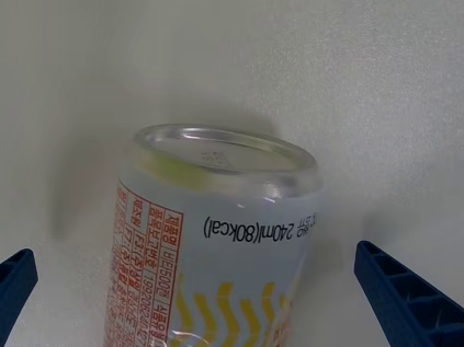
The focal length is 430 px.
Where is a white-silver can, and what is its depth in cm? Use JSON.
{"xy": [212, 310], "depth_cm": 9.5}
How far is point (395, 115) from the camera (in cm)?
13.1
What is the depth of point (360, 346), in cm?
14.6
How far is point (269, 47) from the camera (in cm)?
13.1
